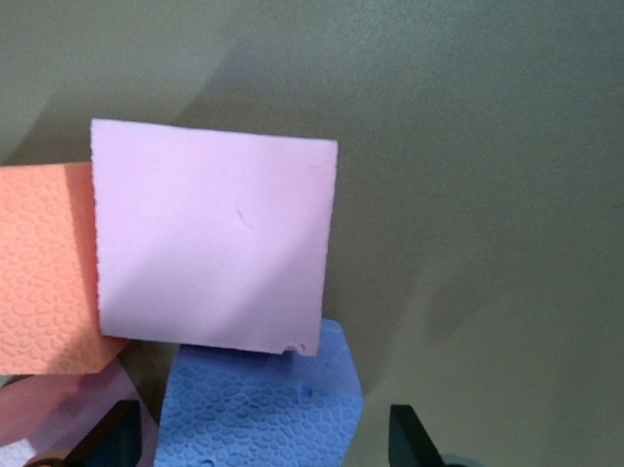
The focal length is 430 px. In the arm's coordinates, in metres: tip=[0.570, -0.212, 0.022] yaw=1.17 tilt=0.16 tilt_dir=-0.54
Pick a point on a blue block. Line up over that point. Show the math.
Blue block: pixel (259, 432)
Spot straight below the gripper: (265, 426)
Gap right in the image ≈ 0.001 m
Gap up in the image ≈ 0.018 m
Image right, in the arm's axes = (cos(yaw), sin(yaw)) = (cos(1.17), sin(1.17)) = (0.390, 0.921)
Image up, in the arm's axes = (-sin(yaw), cos(yaw)) = (-0.921, 0.390)
Move = gap right × image right + gap up × image up = 0.001 × (0.390, 0.921) + 0.018 × (-0.921, 0.390) = (-0.016, 0.008) m
New position = tip + move = (0.570, -0.212) + (-0.016, 0.008) = (0.554, -0.204) m
Distance to move = √((-0.016)² + 0.008²) = 0.018 m
Lined up already (within 0.02 m)? 0.018 < 0.02, so yes
